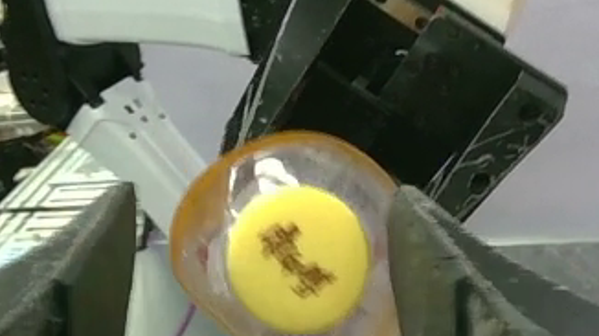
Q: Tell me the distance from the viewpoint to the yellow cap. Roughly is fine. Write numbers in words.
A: fourteen centimetres
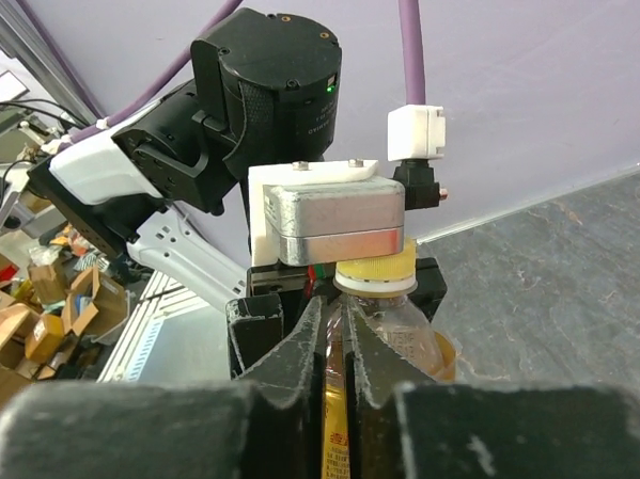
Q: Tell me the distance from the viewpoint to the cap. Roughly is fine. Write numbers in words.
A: fifteen centimetres
